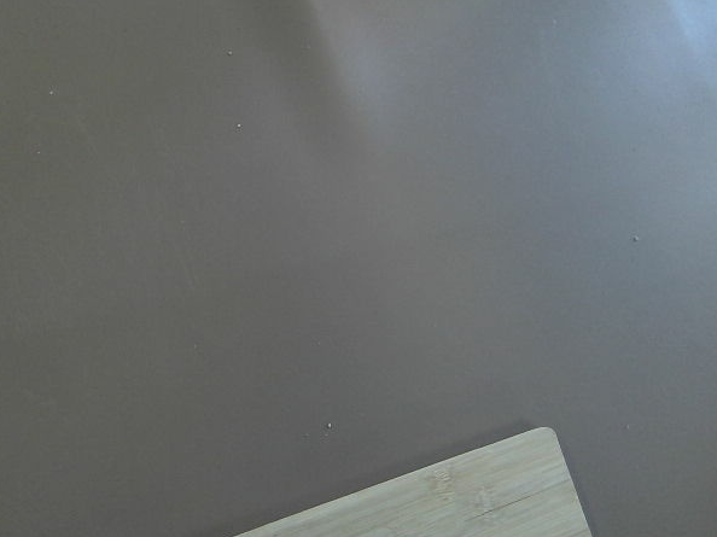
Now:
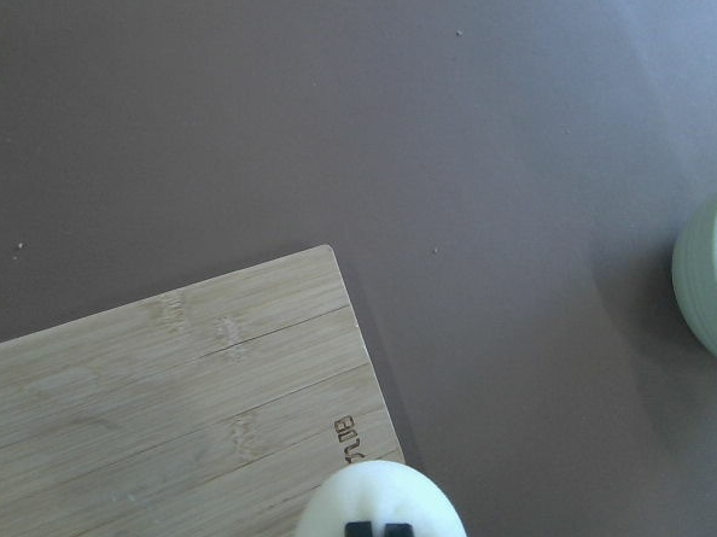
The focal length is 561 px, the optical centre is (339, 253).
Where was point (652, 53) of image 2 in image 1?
out of view
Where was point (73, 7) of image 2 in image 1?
[360, 239]
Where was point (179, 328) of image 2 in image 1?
[449, 497]
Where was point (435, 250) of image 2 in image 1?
[627, 428]
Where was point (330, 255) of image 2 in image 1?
[553, 437]
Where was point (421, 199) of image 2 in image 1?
[615, 384]
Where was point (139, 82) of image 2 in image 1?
[406, 295]
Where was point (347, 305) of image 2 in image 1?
[568, 480]
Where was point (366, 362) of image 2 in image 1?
[585, 528]
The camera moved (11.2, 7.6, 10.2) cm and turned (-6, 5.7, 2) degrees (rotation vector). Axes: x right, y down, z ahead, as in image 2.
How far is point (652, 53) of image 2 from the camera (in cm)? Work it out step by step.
Same point in image 1: out of view, so can't triangulate
Depth ≈ 40.8 cm
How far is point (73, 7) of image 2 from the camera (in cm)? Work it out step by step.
Same point in image 1: (360, 239)
Lens distortion: small
Corrected for the turn = (360, 239) rotated by (6, -5.7, -2) degrees = (302, 180)
Shift in x = 302 − 73 = 229 px
Pixels from centre = 302 − 339 = -37 px
Depth = (focal length × move right − pixels from centre × move ahead) ÷ shift = (561 × 11.2 − (-37) × 10.2) ÷ 229 = (6283.2 − (-377.4)) ÷ 229 = 6660.6 ÷ 229 = 29.1 cm
